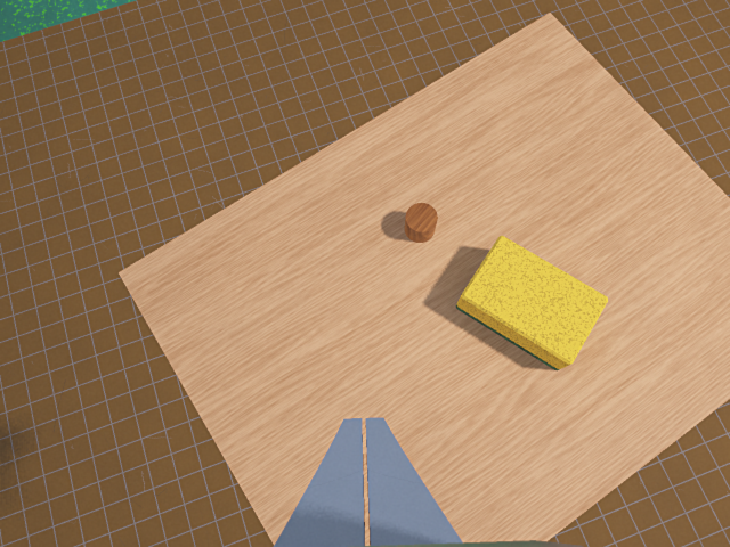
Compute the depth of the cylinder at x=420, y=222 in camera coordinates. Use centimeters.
Approx. 46.1 cm.
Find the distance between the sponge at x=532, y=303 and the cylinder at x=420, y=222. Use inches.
Approx. 4.2 in.
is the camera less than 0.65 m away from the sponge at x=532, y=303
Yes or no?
Yes.
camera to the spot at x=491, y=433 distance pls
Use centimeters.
Approx. 43.4 cm.
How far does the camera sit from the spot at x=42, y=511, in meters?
Approx. 0.425 m.
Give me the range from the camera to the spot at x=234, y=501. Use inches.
Approx. 16.7 in.
